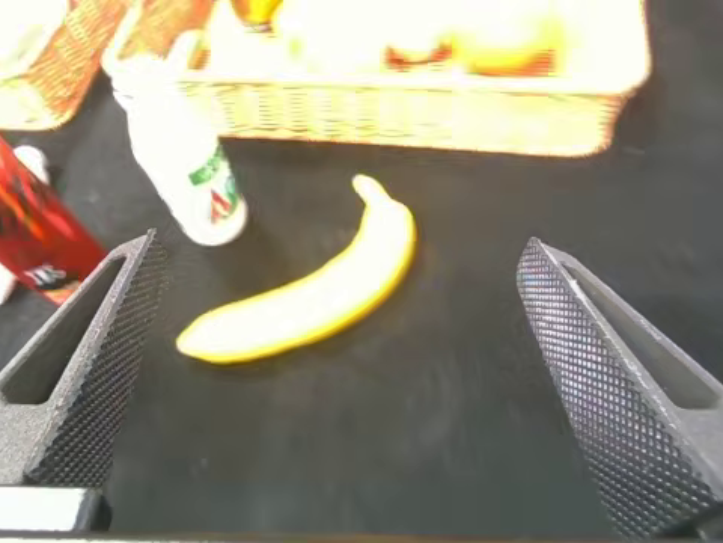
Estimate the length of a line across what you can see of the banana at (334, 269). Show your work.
Actual size ≈ 16.1 cm
Opposite edges: (230, 363), (405, 207)
Apparent size = √((405 - 230)² + (363 - 207)²) = 234 px
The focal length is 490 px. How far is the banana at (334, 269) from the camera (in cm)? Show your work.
Distance from the camera = focal length × actual size / apparent size = 490 × 16.1 / 234 = 33.7 cm
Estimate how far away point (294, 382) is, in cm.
31.8
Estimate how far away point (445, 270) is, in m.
0.338
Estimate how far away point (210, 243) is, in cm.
37.6
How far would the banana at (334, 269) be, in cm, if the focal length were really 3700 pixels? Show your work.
Distance from the camera = focal length × actual size / apparent size = 3700 × 16.1 / 234 = 254.6 cm
